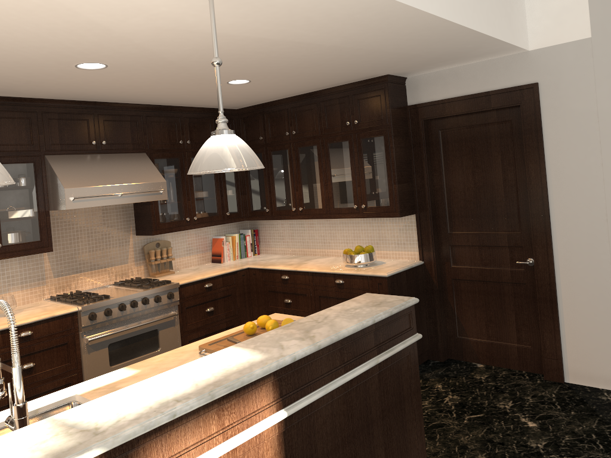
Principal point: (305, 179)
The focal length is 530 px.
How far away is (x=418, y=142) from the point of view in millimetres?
4775

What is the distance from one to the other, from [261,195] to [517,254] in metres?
2.66

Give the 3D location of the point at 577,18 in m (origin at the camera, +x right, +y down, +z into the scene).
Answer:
(2.00, -1.19, 3.88)

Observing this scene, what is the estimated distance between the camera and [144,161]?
4.88 metres

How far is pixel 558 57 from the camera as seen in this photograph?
3977mm

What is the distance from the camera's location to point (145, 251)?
519cm

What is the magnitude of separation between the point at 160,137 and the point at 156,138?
0.14 feet

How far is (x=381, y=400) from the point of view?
96.1 inches

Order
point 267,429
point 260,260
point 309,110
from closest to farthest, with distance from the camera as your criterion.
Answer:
point 267,429 < point 309,110 < point 260,260

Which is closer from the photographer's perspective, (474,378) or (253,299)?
(474,378)

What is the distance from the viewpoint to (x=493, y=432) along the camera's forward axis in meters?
3.42

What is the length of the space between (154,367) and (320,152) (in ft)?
9.84

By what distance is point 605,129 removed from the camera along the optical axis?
3.79 m

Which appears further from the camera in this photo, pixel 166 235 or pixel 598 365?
pixel 166 235

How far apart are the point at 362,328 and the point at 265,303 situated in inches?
124

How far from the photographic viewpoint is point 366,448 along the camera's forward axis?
2.33 metres

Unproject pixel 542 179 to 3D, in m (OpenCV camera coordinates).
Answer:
(1.83, 0.00, 4.08)

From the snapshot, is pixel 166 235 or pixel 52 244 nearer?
pixel 52 244

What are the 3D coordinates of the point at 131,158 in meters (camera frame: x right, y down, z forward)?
(-1.59, -0.19, 4.83)

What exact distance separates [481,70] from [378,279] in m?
1.94

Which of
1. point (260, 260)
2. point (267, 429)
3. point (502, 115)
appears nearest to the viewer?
point (267, 429)

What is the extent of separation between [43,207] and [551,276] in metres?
4.06

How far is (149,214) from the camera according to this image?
5019 millimetres
